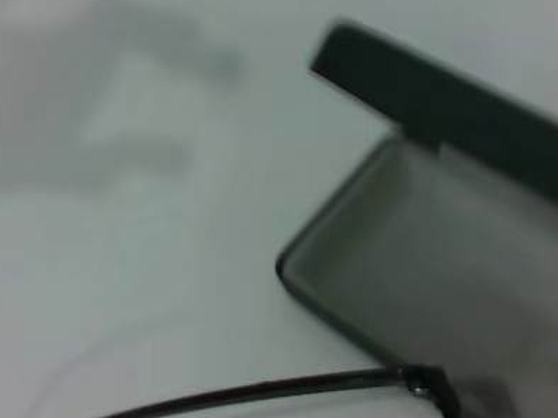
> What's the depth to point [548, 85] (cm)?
26.4cm
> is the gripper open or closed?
can't tell, since no gripper fingers are clearly visible.
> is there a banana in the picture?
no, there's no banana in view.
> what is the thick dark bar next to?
it's next to the grey shape with the dark rim and rounded corner.
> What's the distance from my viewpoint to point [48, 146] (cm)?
29.8cm
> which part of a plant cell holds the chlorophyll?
the chloroplasts
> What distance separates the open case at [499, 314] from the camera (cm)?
23.6cm
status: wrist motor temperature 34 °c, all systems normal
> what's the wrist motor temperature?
34 °c
